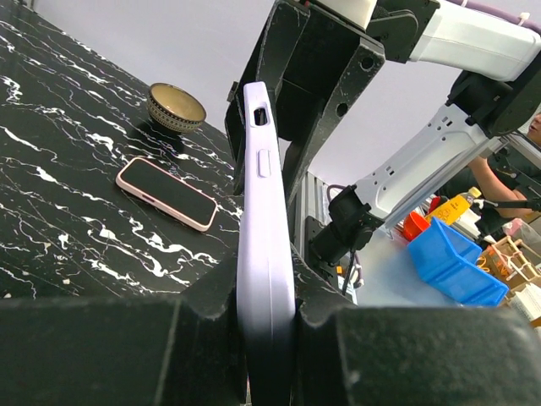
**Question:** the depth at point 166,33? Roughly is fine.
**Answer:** around 72 cm

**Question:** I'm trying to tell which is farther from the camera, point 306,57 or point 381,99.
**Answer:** point 381,99

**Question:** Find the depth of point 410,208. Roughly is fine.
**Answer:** around 91 cm

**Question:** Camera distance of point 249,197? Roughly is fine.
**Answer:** around 10 cm

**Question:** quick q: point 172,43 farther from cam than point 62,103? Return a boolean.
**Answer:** true

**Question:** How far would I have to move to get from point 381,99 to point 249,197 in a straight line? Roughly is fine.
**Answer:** around 78 cm

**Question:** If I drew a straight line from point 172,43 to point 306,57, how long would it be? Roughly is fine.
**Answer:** around 63 cm

